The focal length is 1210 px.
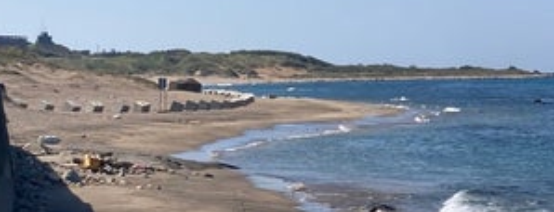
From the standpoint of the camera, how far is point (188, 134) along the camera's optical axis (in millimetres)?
42589

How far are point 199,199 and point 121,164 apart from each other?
185 inches

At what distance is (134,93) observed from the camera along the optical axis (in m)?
66.9

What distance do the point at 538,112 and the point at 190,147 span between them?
3700 cm

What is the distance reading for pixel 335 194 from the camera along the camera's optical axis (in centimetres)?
2515

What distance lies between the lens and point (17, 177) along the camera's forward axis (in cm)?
1925

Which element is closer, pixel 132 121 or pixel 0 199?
pixel 0 199

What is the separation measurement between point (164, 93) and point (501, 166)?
33.3m

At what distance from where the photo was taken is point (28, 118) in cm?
4171

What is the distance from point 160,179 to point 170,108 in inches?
1207

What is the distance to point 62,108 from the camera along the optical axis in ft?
163

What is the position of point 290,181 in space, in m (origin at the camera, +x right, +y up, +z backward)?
(0.33, -1.72, -27.85)

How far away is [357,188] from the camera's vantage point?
2635 cm

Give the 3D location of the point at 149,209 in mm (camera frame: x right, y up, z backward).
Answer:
(-2018, -1644, -19670)

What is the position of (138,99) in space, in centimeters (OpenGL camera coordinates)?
(-694, 34, -6207)

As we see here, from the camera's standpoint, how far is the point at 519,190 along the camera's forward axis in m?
26.4

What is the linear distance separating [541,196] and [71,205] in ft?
36.3

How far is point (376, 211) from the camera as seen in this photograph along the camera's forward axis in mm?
22192

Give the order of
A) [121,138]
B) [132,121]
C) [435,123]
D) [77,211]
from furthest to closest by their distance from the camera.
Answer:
[435,123], [132,121], [121,138], [77,211]

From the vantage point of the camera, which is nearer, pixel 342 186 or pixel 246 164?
pixel 342 186

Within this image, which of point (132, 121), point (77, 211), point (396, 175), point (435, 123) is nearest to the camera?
point (77, 211)

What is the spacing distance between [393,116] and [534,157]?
25.4 metres
